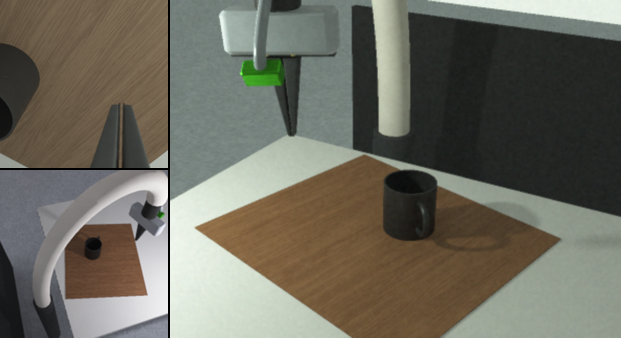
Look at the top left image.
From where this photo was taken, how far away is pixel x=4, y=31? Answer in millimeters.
343
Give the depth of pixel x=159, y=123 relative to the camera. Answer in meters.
0.375
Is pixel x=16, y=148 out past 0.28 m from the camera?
Yes
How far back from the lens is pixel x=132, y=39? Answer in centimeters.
31.8
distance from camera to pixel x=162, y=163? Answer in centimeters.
41.8
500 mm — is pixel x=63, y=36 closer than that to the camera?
Yes
